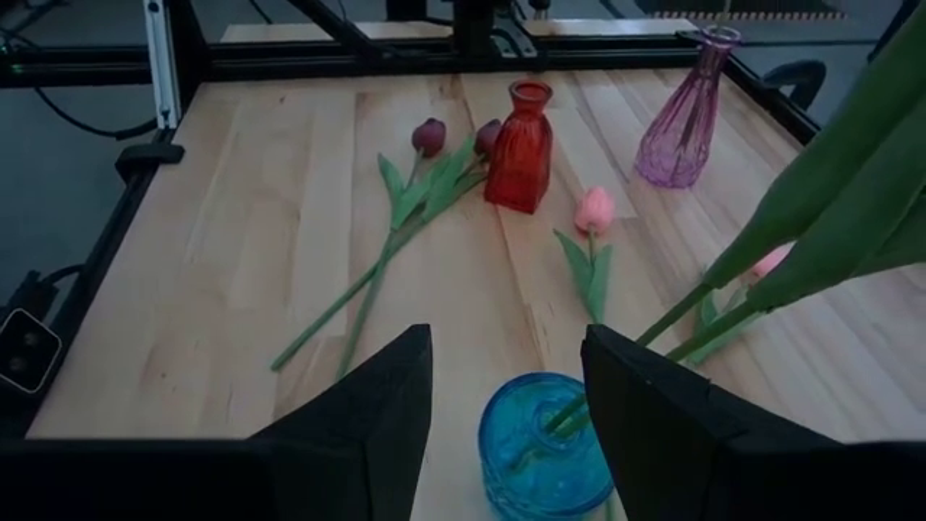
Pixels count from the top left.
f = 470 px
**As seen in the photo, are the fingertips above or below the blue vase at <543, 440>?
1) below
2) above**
2)

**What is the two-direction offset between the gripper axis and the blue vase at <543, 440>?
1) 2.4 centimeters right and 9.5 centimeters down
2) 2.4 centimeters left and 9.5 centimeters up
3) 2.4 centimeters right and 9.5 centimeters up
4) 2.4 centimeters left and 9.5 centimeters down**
1)

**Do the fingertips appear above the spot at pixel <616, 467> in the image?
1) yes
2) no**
1)

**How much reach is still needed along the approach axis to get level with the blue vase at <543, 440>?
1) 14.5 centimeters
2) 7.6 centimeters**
2)

